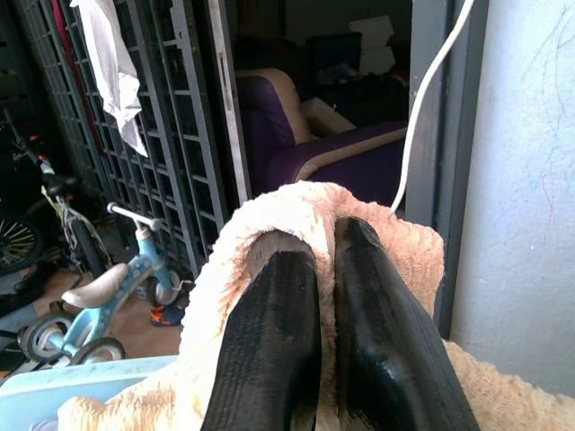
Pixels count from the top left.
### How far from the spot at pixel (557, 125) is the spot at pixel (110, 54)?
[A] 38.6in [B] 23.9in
A

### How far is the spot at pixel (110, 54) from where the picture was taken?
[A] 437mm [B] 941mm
B

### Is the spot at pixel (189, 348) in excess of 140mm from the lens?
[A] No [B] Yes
A

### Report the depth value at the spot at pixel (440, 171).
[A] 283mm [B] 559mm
B

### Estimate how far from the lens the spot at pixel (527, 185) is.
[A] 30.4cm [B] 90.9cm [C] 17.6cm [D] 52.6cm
D

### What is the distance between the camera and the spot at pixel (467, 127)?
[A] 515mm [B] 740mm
A

